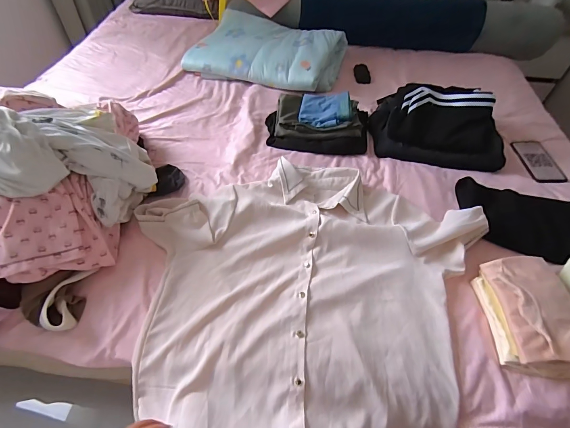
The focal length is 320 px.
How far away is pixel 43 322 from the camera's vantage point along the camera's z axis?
52.2cm

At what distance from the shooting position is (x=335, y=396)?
50.9 centimetres

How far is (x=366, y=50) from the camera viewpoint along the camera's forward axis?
134.9 centimetres

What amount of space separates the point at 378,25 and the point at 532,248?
1.035 m

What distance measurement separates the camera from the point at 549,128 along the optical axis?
1.031m

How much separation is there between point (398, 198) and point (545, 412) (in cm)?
44.9

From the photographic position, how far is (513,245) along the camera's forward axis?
717 millimetres

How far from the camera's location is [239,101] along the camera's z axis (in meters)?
1.022

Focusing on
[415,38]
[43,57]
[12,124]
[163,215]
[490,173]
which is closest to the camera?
[12,124]

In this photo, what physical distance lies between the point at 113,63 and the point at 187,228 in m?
0.920

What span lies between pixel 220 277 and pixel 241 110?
1.900 feet

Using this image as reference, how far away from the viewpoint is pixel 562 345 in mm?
516

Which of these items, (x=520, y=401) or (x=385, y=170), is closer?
(x=520, y=401)

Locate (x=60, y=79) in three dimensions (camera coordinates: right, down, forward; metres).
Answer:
(-0.781, -0.466, 1.083)

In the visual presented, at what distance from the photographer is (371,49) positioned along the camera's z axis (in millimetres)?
1357

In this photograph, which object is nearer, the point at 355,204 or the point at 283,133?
the point at 355,204

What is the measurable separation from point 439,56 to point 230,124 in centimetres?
89.4

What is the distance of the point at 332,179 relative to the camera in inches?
31.29

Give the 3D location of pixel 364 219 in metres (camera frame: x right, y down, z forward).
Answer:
(0.178, 0.014, 0.734)

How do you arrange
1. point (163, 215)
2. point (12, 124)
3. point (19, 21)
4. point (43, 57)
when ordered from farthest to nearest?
1. point (43, 57)
2. point (19, 21)
3. point (163, 215)
4. point (12, 124)

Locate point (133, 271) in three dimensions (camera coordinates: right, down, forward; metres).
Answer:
(-0.308, 0.117, 0.628)

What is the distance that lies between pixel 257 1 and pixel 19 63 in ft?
4.382
